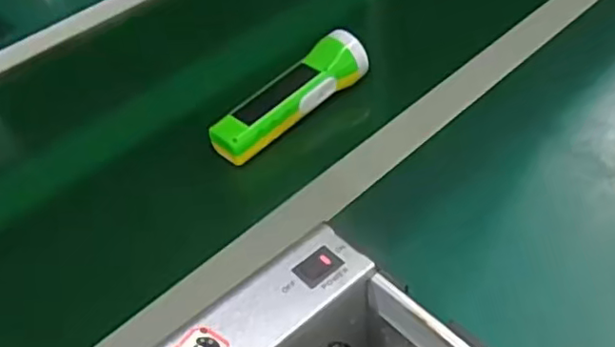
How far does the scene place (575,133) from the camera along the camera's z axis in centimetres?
55.2

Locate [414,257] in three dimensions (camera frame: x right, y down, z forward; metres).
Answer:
(0.083, 0.065, 0.492)

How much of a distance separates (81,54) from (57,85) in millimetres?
46

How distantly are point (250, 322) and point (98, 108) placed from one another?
57.4cm

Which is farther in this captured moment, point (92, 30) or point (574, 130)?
point (92, 30)

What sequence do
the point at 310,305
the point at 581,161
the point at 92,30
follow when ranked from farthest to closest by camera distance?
the point at 92,30 → the point at 581,161 → the point at 310,305

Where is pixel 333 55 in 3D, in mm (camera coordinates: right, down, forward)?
(25, -113, 611)

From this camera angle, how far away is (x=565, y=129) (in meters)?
0.559

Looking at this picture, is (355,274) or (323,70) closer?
(355,274)

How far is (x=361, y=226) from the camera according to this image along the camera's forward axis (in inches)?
19.62

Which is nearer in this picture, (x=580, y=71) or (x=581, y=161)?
(x=581, y=161)

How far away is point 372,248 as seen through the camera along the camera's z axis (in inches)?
19.24

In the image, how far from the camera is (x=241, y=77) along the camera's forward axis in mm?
761

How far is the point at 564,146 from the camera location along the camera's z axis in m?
0.545

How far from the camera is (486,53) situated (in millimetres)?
646

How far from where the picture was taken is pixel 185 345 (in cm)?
27.3

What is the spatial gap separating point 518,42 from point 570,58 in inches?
2.12

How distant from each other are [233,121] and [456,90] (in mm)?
214

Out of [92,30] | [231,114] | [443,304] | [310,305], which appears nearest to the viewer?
[310,305]

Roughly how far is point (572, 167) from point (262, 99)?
0.277 m

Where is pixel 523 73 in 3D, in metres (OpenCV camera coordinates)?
(0.208, -0.096, 0.615)

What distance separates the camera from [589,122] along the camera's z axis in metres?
0.561

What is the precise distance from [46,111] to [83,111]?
0.138 feet
